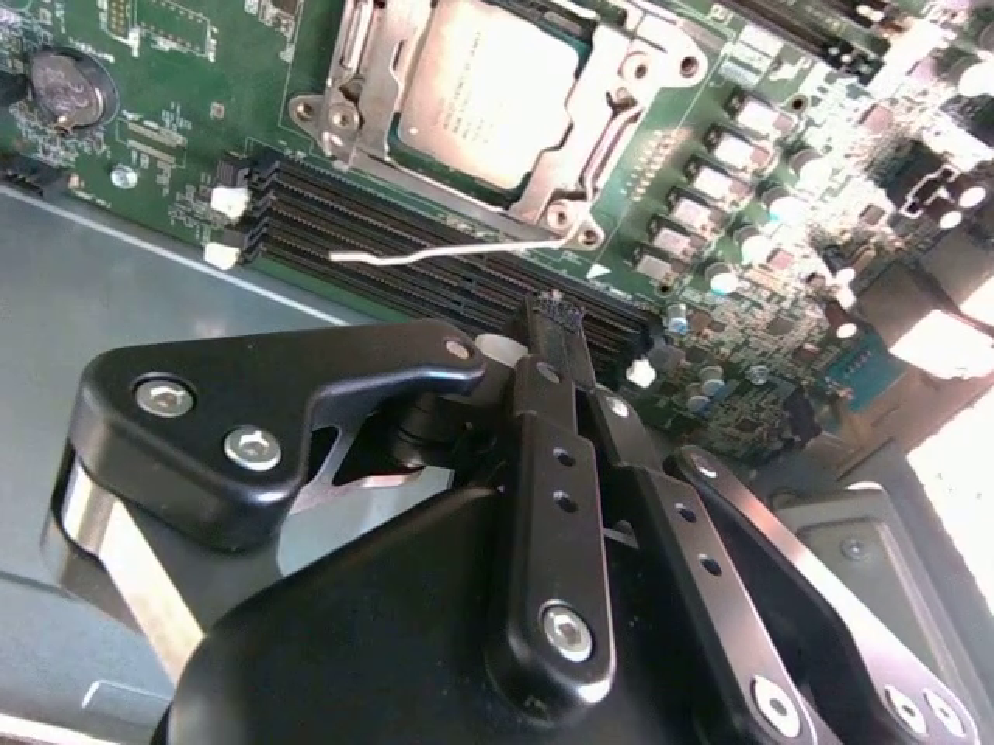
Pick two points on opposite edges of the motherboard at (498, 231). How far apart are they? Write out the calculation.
Real size ≈ 26.2 cm
Endpoints: (157, 231), (983, 231)
Size in pixels = 983 − 157 = 826 px
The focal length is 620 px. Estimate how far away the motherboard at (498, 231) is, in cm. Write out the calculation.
Distance = focal length × real size / size in pixels = 620 × 26.2 / 826 = 19.7 cm
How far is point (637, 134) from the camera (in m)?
0.176
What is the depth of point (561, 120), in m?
0.169
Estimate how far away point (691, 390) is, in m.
0.229
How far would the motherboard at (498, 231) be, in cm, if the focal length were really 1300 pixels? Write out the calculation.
Distance = focal length × real size / size in pixels = 1300 × 26.2 / 826 = 41.2 cm
